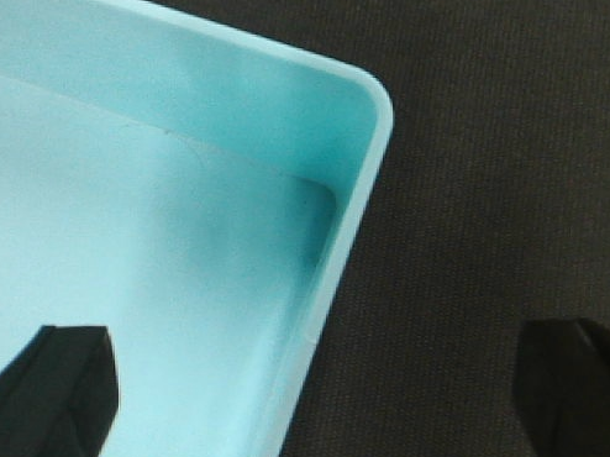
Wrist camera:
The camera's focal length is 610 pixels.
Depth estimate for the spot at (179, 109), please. 223 millimeters.
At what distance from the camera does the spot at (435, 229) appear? 249 millimeters.
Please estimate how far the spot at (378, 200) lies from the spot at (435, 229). 26 millimeters.
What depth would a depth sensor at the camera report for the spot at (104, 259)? 244 millimeters.
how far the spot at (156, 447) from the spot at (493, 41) 209 millimeters.
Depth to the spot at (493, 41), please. 252 millimeters.
